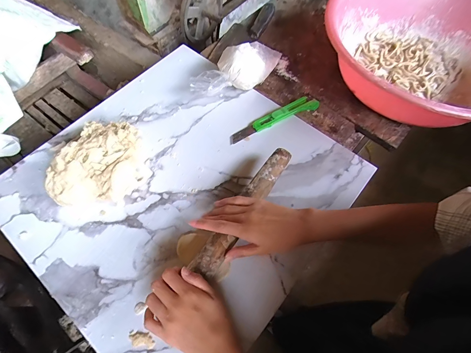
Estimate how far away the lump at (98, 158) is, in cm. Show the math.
Edge pixels: (46, 172), (152, 172)
Real size across the view: about 18.0 cm
Size in pixels = 152 - 46 = 106 px
Focal length: about 260 px
Depth = focal length * real size / size in pixels = 260 * 18.0 / 106 = 44.2 cm
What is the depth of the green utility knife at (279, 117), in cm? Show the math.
Edge pixels: (229, 137), (317, 100)
Real size across the view: about 18.6 cm
Size in pixels = sqrt((317 - 229)^2 + (137 - 100)^2) = 95 px
Depth = focal length * real size / size in pixels = 260 * 18.6 / 95 = 50.9 cm
